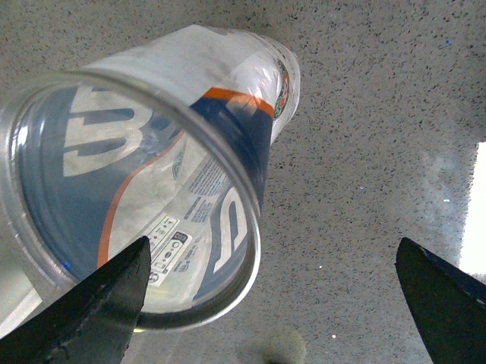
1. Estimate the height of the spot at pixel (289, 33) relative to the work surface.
~0.0 inches
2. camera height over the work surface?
~10.1 inches
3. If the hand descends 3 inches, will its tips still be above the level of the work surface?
yes
